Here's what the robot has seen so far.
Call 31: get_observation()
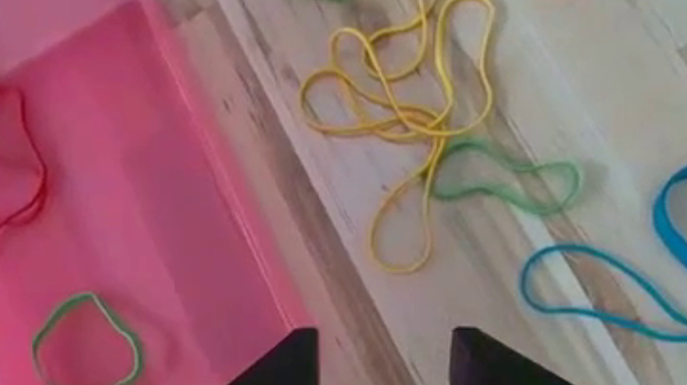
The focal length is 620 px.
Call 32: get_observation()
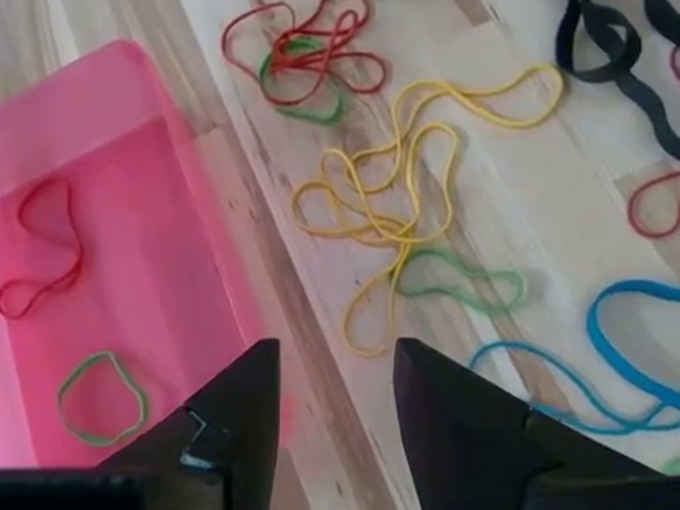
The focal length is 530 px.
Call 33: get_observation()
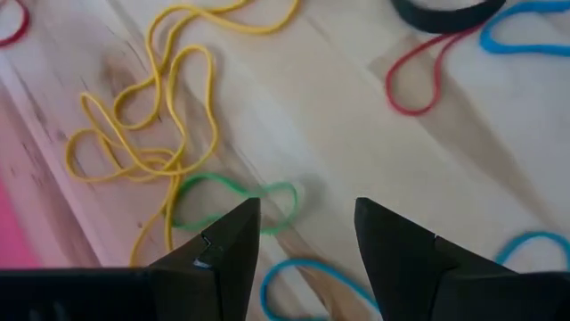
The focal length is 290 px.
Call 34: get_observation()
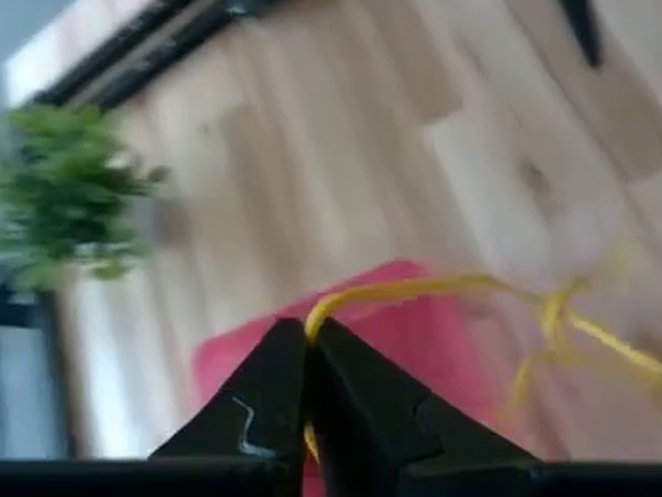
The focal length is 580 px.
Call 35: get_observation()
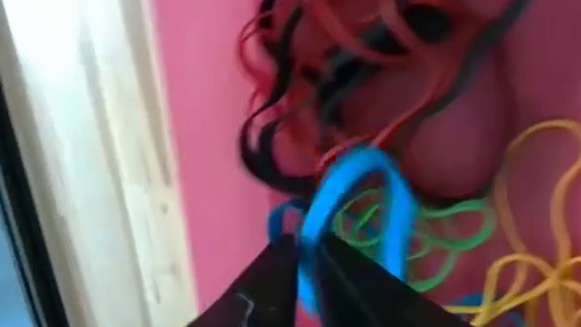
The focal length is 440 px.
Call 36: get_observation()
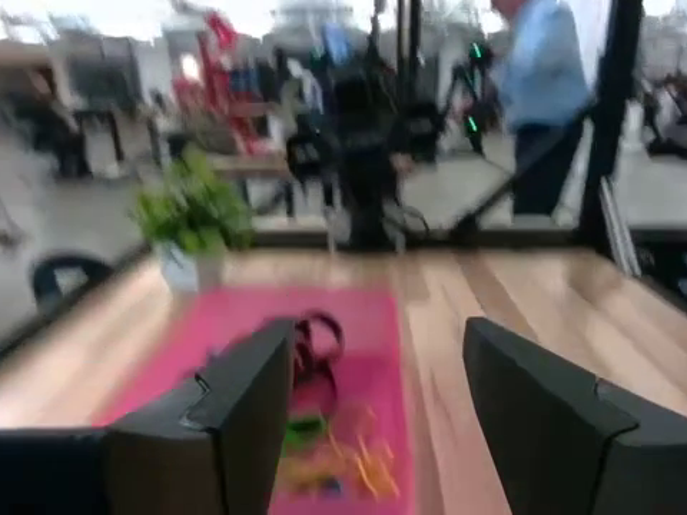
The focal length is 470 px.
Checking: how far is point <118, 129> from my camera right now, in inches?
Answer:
Around 185.0 inches.
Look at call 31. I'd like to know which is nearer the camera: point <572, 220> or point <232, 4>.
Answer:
Should be point <572, 220>.
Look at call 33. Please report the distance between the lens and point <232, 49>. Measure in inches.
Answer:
It's 6.8 inches away.
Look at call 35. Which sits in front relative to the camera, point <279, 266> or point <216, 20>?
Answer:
It looks like point <279, 266> is nearer.
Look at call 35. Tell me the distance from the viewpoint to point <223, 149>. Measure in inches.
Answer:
It's 10.1 inches away.
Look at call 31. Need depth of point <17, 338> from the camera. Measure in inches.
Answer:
About 12.8 inches.
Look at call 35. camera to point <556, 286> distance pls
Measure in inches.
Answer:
Approximately 8.2 inches.
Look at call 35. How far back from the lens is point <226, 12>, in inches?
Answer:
Somewhere near 9.2 inches.
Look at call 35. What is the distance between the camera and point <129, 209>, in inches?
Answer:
It's roughly 12.1 inches from the lens.
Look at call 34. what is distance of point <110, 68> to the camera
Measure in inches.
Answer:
It's about 24.0 inches away.
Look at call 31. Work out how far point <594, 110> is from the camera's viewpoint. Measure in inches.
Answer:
11.8 inches or so.
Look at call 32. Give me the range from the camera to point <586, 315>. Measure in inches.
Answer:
It's roughly 11.6 inches from the lens.
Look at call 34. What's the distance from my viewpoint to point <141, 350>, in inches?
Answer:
I'd estimate 20.6 inches.
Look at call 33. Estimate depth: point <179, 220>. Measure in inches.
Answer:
It's 6.2 inches away.
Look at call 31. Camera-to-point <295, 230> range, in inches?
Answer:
The camera is 12.3 inches from point <295, 230>.
